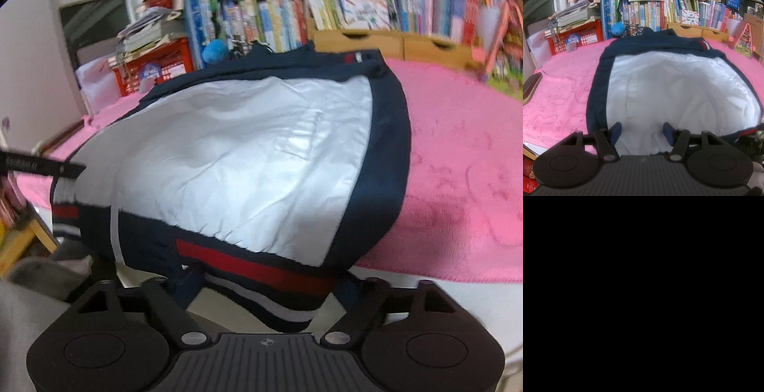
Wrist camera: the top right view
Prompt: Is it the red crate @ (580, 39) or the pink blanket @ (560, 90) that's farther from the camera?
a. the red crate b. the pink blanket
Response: a.

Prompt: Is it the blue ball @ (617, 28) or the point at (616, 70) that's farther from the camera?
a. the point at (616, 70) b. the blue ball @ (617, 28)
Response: b.

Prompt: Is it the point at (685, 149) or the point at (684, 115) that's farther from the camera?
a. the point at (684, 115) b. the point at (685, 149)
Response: a.

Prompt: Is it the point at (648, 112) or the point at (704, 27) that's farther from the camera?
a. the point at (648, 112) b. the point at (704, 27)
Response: b.

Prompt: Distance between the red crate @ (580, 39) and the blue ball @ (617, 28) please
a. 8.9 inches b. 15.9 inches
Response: a.

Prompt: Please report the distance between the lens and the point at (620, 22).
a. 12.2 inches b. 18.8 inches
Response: b.

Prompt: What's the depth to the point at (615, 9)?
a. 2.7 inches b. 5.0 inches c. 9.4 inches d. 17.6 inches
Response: d.

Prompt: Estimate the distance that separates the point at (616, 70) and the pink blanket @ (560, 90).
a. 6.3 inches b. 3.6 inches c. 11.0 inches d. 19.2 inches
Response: a.

